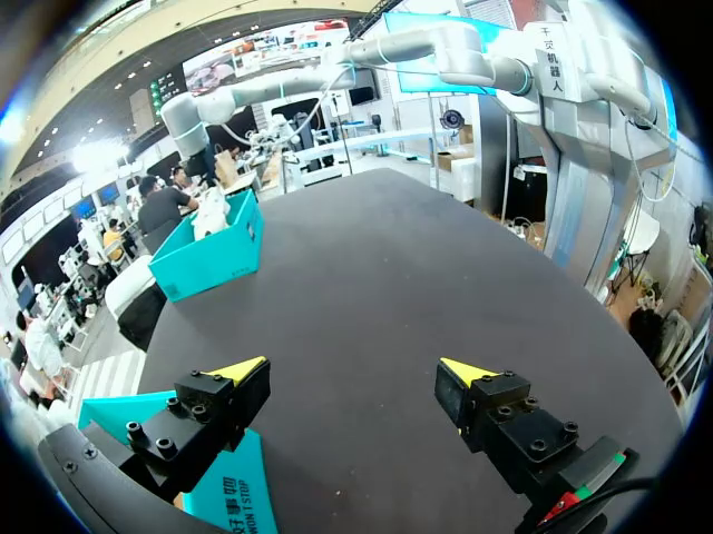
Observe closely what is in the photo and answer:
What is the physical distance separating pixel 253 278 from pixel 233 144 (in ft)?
20.70

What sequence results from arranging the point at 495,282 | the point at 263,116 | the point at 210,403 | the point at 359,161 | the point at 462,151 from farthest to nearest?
the point at 263,116 > the point at 359,161 > the point at 462,151 > the point at 495,282 > the point at 210,403

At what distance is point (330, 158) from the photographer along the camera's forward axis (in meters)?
3.53

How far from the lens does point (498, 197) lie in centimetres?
186.9

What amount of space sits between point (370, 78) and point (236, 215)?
19.000 ft

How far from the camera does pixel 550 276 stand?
365 millimetres

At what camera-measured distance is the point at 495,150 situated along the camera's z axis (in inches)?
63.64

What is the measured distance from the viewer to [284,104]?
5.01 meters

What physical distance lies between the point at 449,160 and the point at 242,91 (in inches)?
77.82

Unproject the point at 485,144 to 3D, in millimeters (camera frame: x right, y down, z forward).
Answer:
(1142, -1124, 1601)

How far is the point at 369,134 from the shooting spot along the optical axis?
4981 mm

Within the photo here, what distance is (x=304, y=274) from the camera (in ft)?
1.72

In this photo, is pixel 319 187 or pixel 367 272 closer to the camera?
pixel 367 272

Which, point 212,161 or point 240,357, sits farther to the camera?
point 212,161

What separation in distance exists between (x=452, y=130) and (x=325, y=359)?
119.44 inches

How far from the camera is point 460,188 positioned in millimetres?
1956

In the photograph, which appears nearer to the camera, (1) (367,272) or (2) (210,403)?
(2) (210,403)

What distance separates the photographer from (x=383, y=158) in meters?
4.66

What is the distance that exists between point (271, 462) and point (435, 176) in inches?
97.41

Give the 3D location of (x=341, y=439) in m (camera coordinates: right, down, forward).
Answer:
(-0.016, 0.205, 0.236)

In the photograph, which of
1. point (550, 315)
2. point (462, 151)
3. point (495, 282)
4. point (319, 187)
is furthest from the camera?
point (462, 151)

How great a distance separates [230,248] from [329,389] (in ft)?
1.34

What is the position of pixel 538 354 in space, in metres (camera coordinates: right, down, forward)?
(0.276, 0.123, 0.258)
